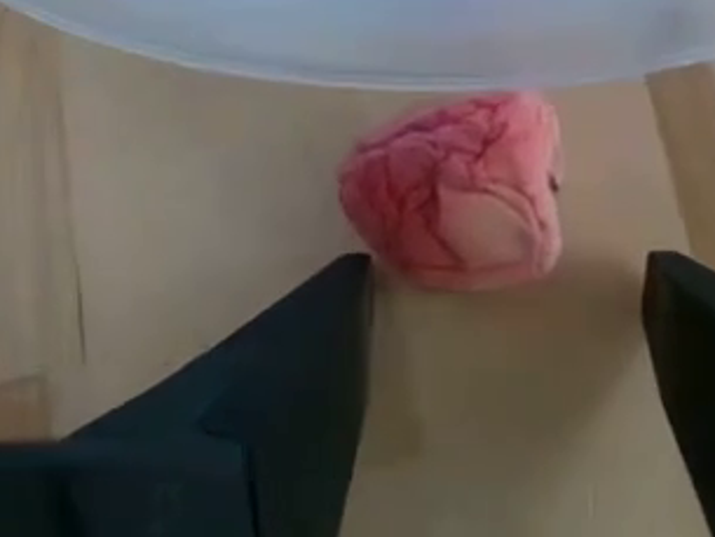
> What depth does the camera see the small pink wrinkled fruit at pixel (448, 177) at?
4.0 inches or so.
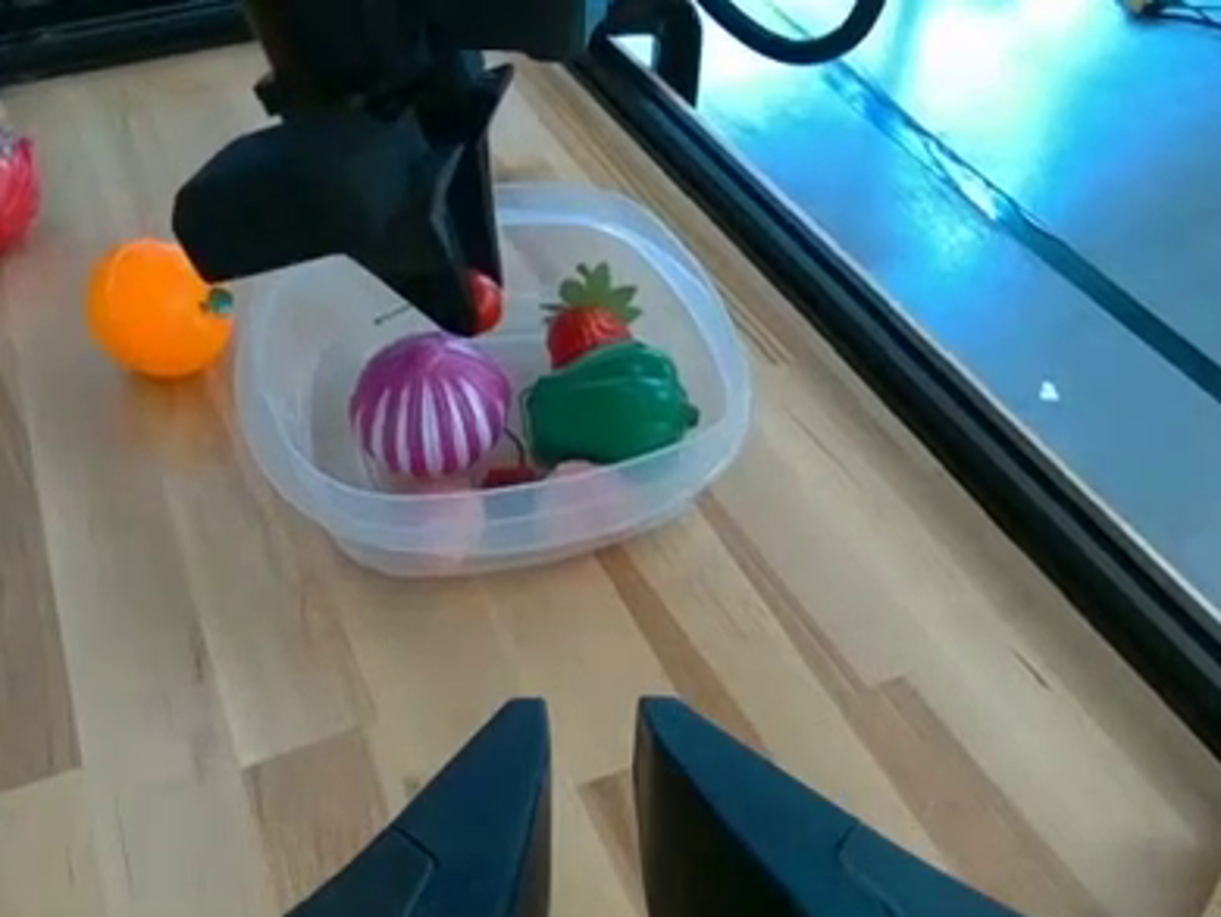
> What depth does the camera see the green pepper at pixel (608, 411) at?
13.6 inches or so.
